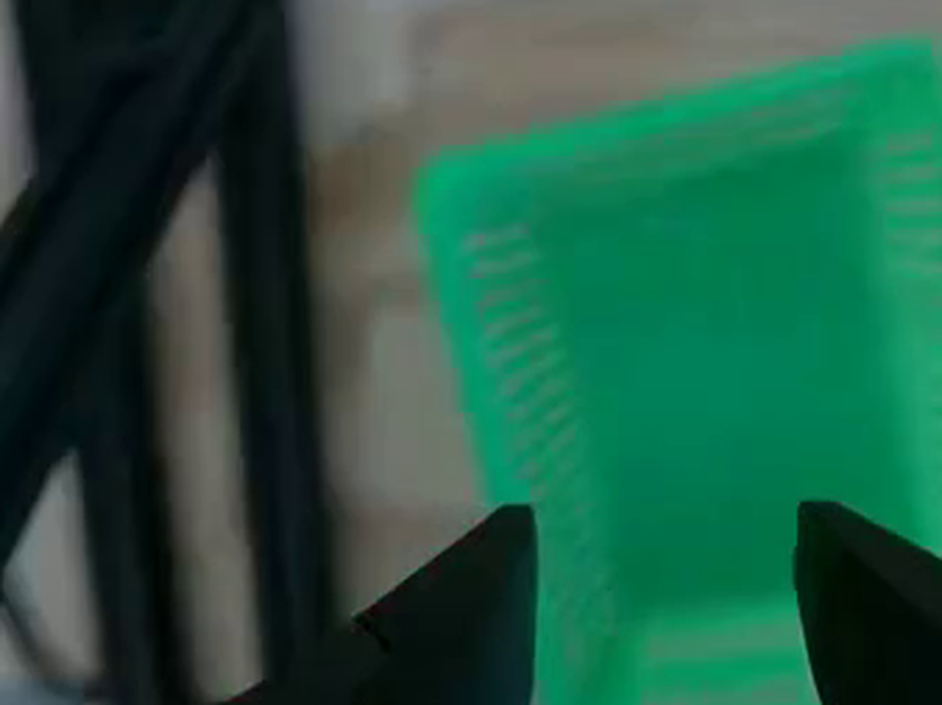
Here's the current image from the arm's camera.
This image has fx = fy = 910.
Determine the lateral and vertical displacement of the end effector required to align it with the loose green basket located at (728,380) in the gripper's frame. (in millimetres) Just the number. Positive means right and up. [30, -29]
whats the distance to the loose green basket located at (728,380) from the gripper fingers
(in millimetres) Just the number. 146
